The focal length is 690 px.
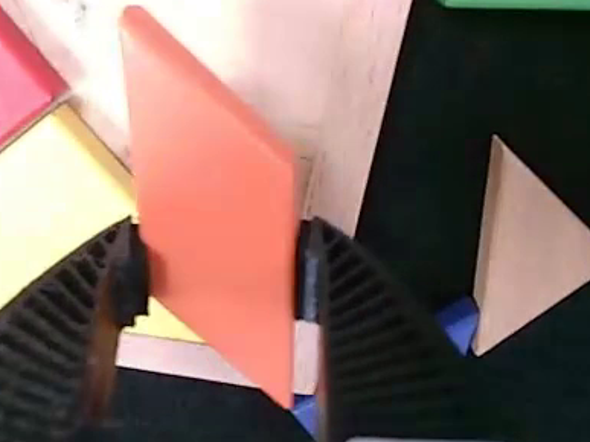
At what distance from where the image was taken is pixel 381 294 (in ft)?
0.360

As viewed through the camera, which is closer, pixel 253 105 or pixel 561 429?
pixel 253 105

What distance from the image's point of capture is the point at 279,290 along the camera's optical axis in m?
0.123

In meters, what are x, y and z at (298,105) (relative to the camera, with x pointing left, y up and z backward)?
(-0.001, 0.023, -0.136)

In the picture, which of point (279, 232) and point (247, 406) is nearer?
point (279, 232)

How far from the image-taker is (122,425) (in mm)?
187

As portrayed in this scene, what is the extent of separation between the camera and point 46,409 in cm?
8.6

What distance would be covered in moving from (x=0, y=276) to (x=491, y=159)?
0.109m

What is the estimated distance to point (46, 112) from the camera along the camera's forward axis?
130 millimetres

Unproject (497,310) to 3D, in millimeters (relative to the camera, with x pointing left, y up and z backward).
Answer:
(-43, -19, -158)

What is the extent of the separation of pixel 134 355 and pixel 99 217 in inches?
1.44

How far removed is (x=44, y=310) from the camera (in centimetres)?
10.1

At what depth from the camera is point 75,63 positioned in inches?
5.11

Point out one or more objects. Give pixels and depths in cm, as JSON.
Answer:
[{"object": "large yellow triangle", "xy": [6, 232], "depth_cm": 14.4}, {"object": "tan triangle", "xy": [532, 249], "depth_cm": 15.1}]

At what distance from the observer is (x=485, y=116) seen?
0.147 m

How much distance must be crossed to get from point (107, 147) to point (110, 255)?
1.29 inches

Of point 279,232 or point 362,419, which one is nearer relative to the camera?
point 362,419

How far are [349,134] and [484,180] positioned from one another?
0.115 ft
